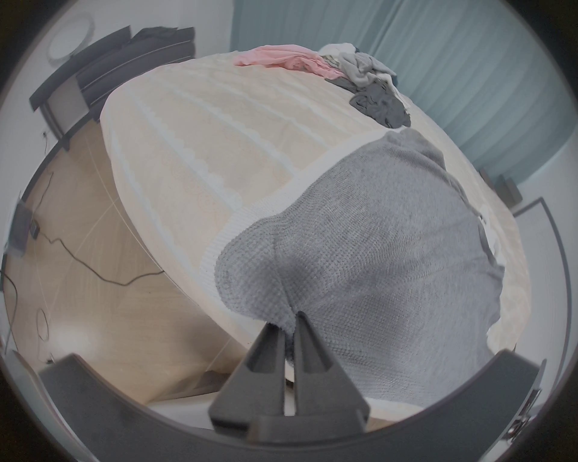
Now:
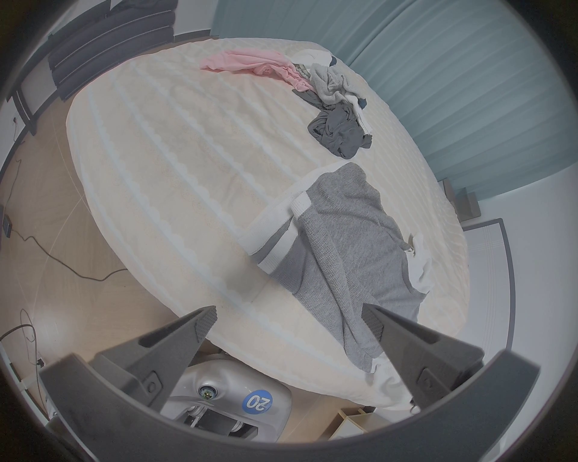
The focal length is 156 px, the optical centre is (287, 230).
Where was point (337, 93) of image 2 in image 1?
[368, 74]
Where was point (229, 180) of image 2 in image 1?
[282, 127]
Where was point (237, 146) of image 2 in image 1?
[285, 105]
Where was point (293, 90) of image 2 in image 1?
[324, 79]
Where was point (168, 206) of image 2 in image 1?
[207, 146]
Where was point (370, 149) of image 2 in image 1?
[410, 127]
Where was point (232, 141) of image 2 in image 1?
[279, 102]
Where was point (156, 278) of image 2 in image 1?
[176, 236]
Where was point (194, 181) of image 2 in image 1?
[241, 126]
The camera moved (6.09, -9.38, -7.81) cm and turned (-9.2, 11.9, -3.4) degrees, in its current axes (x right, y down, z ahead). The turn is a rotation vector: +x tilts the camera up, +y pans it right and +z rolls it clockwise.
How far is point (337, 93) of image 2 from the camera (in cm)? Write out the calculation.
Same point in image 1: (368, 74)
Lens distortion: too large to triangulate
Estimated depth ≈ 33.9 cm
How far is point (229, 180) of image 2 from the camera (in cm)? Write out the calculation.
Same point in image 1: (282, 127)
Lens distortion: too large to triangulate
Estimated depth ≈ 24.5 cm
